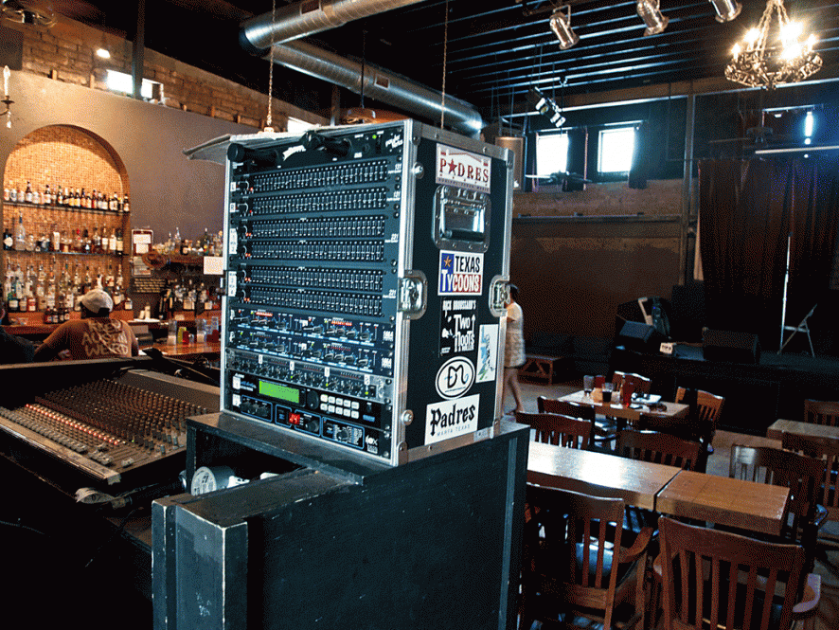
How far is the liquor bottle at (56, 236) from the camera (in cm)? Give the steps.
Edges: (55, 224), (57, 251)
Physical size ~ 26.4 cm
Apparent size = sqrt((57 - 55)**2 + (251 - 224)**2) = 27 px
Focal length ~ 630 px
Distance = focal length * physical size / apparent size = 630 * 26.4 / 27 = 616.0 cm
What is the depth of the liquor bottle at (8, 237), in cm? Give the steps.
Edges: (8, 228), (8, 250)
Physical size ~ 20.6 cm
Apparent size = 250 - 228 = 22 px
Distance = focal length * physical size / apparent size = 630 * 20.6 / 22 = 589.9 cm
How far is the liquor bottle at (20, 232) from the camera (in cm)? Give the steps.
Edges: (19, 215), (20, 250)
Physical size ~ 33.4 cm
Apparent size = sqrt((20 - 19)**2 + (250 - 215)**2) = 35 px
Distance = focal length * physical size / apparent size = 630 * 33.4 / 35 = 601.2 cm
